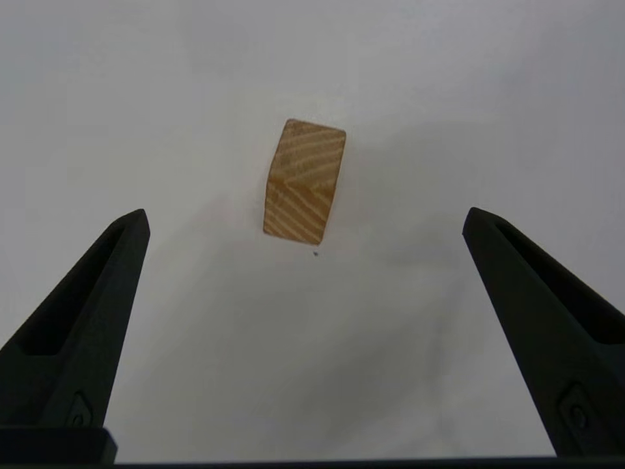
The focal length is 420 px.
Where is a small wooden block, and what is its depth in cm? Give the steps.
Position in the image: (305, 165)
Edges: (289, 239), (314, 124)
Size in the image = sqrt((314 - 289)^2 + (239 - 124)^2) = 118 px
Real size ≈ 4.8 cm
Depth = focal length * real size / size in the image = 420 * 4.8 / 118 = 17.1 cm
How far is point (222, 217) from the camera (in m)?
0.18
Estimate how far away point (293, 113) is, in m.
0.17
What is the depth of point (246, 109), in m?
0.17
